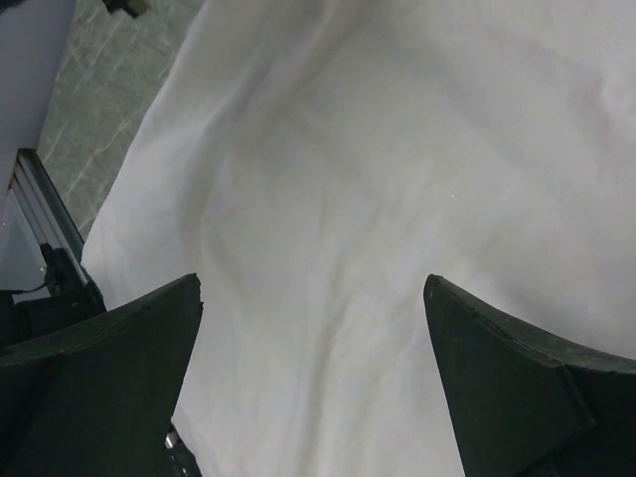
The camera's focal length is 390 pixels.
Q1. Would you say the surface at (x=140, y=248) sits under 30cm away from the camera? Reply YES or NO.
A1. NO

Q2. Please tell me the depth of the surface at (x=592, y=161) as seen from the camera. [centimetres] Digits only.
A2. 18.8

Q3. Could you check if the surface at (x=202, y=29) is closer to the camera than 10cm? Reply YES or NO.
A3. NO

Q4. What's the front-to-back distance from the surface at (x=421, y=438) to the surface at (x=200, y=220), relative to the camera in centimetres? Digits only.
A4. 11.3

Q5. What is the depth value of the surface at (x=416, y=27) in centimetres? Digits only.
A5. 23.6

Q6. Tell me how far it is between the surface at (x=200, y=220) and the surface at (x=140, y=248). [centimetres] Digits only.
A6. 10.9

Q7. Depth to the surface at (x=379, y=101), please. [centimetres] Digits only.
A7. 25.3

